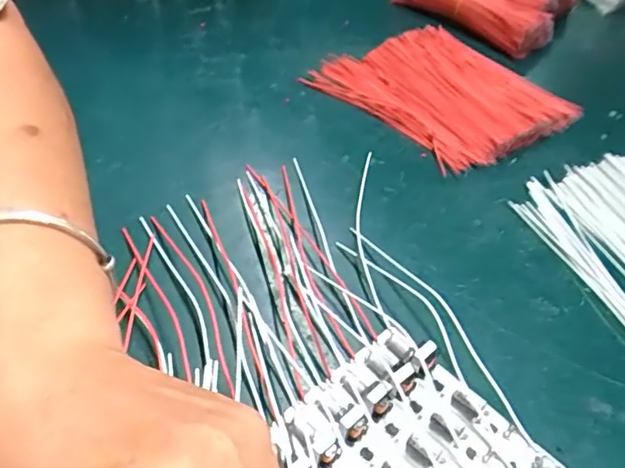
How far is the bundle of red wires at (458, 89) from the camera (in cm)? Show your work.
Edges: (300, 79), (581, 112)
True size: about 21.6 cm
Apparent size = sqrt((581 - 300)^2 + (112 - 79)^2) = 283 px
Focal length: about 550 px
Depth = focal length * true size / apparent size = 550 * 21.6 / 283 = 42.0 cm
